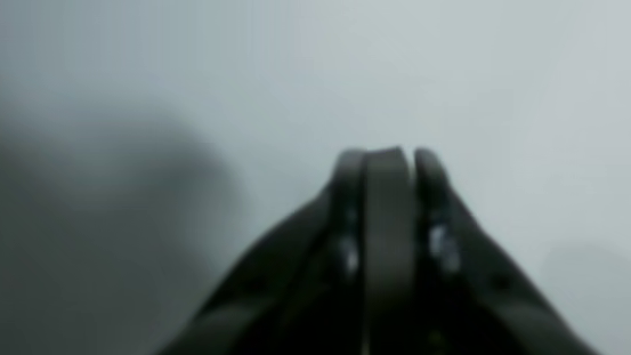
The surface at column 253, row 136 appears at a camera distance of 0.244 meters.
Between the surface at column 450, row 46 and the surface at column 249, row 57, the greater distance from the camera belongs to the surface at column 249, row 57.
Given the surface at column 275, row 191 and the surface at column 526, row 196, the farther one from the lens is the surface at column 275, row 191.
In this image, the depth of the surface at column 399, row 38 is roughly 0.213 meters.
